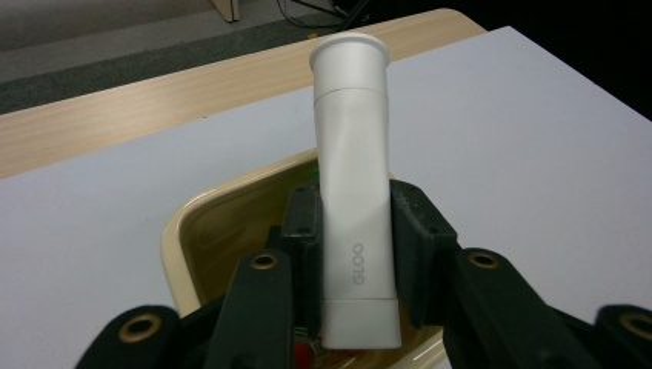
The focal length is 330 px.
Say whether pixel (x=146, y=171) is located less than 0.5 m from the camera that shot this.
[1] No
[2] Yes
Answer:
2
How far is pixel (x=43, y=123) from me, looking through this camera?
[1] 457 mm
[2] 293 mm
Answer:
2
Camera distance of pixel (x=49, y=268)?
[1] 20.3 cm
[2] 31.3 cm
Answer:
1
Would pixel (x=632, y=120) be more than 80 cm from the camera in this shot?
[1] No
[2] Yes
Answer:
1
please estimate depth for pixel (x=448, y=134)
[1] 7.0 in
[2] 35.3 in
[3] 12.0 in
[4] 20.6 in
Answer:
3
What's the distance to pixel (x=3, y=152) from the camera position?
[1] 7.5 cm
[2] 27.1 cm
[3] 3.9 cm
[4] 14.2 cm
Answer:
2
